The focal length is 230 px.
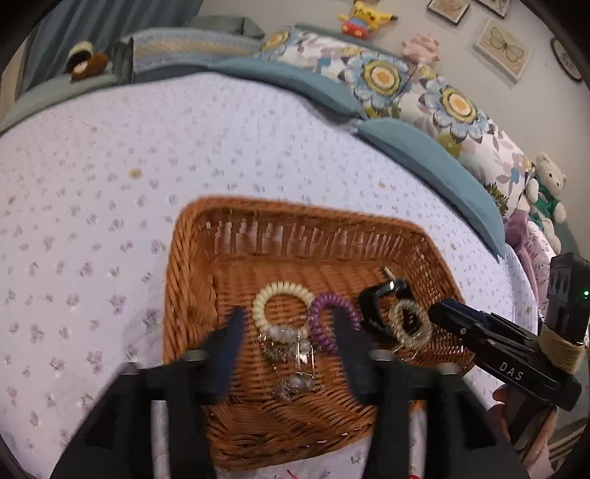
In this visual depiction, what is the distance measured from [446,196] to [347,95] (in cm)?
44.2

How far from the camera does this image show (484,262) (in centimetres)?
45.2

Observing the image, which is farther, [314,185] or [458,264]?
[458,264]

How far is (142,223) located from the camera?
0.203m

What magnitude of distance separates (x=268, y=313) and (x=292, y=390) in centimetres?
6.4

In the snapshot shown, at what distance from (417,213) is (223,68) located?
878 mm

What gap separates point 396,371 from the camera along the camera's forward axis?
0.066 m

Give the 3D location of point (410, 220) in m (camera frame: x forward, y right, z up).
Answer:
(0.428, 0.252, 0.066)

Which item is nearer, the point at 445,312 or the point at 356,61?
the point at 445,312

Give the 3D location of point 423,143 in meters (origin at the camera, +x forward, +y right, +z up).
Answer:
(0.564, 0.416, 0.339)

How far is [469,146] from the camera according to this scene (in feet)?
1.852

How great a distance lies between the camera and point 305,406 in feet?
0.435

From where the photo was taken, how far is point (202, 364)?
0.228ft

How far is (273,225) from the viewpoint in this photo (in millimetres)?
201

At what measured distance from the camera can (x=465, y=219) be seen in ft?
1.799

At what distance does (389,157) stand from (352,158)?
178 millimetres

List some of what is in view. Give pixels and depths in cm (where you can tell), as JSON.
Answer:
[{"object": "bedspread", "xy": [111, 166], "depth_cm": 23.2}, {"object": "silver chain", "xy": [291, 354]}, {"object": "purple coil band", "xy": [334, 310]}, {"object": "brown wicker basket", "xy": [192, 280], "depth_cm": 13.4}, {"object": "clear beaded bracelet", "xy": [409, 326]}, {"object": "cream coil band", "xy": [282, 289]}]

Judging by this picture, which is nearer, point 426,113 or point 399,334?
point 399,334
